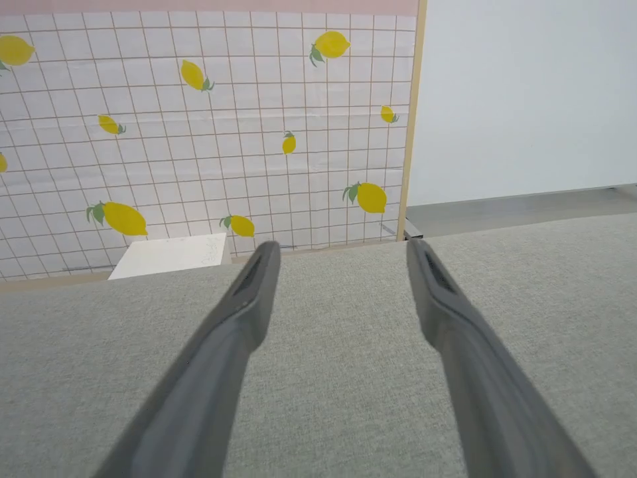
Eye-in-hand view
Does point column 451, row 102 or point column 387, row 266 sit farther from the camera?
point column 451, row 102
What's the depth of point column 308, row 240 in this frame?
87.0 cm
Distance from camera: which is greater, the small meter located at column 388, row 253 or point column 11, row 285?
I can't tell, because I don't see any small meter.
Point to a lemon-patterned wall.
column 160, row 132
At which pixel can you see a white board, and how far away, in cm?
column 545, row 99, 97.6 cm
